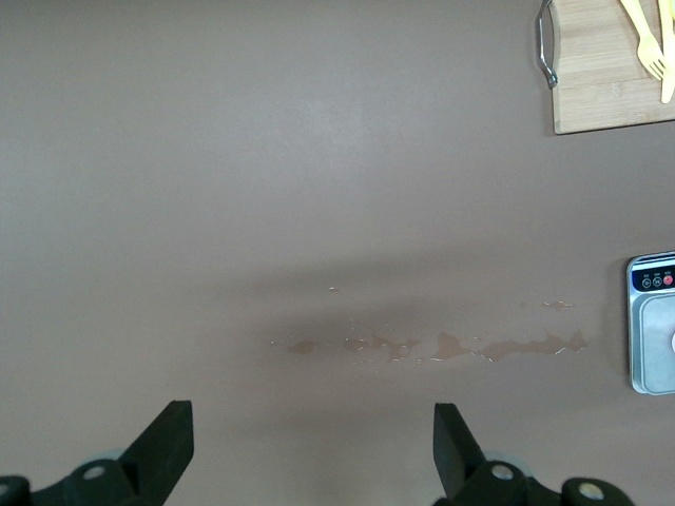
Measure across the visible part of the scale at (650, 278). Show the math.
Physical size ≈ 19.3 cm
Edge pixels: (650, 255), (650, 393)
Size in the image = 393 - 255 = 138 px
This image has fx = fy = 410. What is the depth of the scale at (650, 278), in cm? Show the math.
Depth = focal length × physical size / size in the image = 410 × 19.3 / 138 = 57.3 cm
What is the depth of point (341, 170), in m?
0.542
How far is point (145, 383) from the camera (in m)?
0.592
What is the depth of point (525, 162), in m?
0.543
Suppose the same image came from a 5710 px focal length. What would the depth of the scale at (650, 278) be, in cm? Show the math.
Depth = focal length × physical size / size in the image = 5710 × 19.3 / 138 = 798.6 cm
